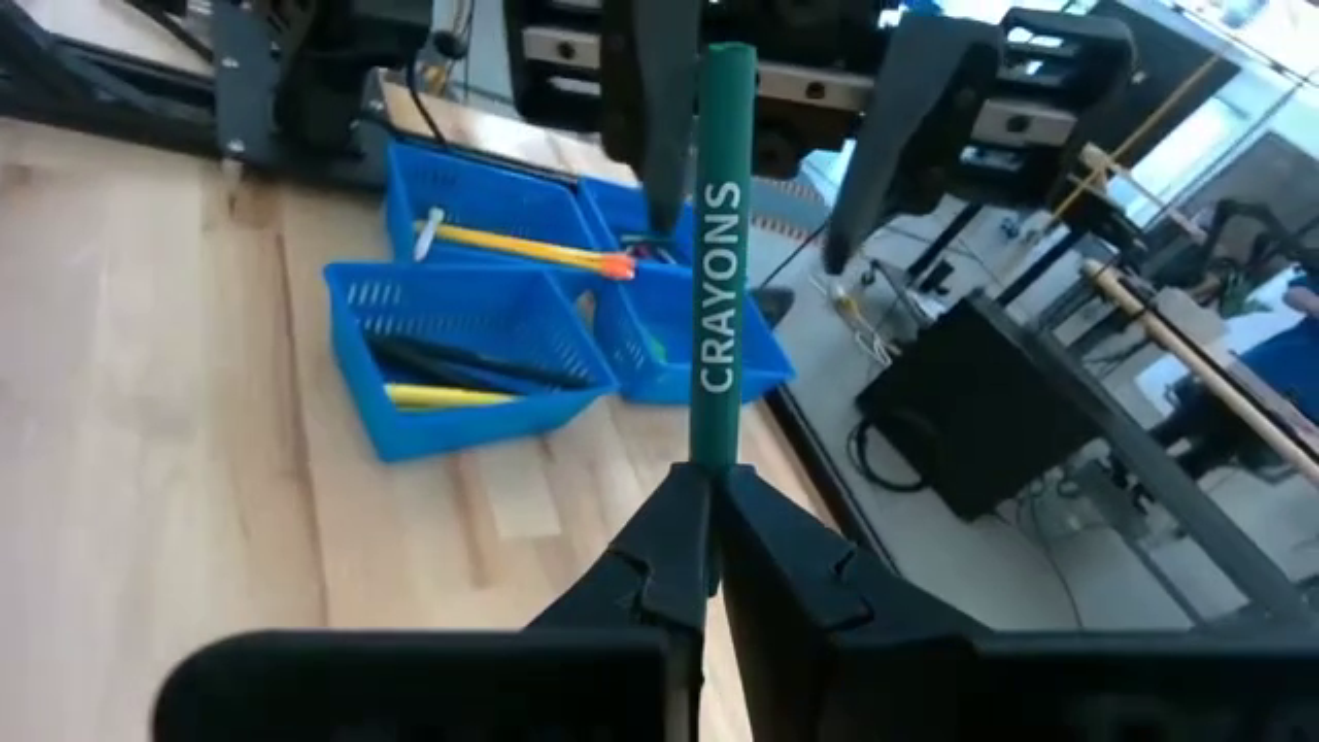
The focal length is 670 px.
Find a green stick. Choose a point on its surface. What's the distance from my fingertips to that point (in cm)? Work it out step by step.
Where the fingertips would meet: pixel (717, 489), depth ≈ 10.9 cm
Green stick: pixel (726, 124), depth ≈ 9.7 cm
Ahead = object depth − fingertip depth = 9.7 − 10.9 = -1.2 cm
Right of the fingertips ≈ 0.0 cm
Down from the fingertips ≈ -5.5 cm
Total distance = √(ahead² + right² + down²) = √((-1.2)² + 0.0² + (-5.5)²) = 5.6 cm
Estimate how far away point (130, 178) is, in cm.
40.7
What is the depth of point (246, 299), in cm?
39.2
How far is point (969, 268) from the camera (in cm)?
371.7
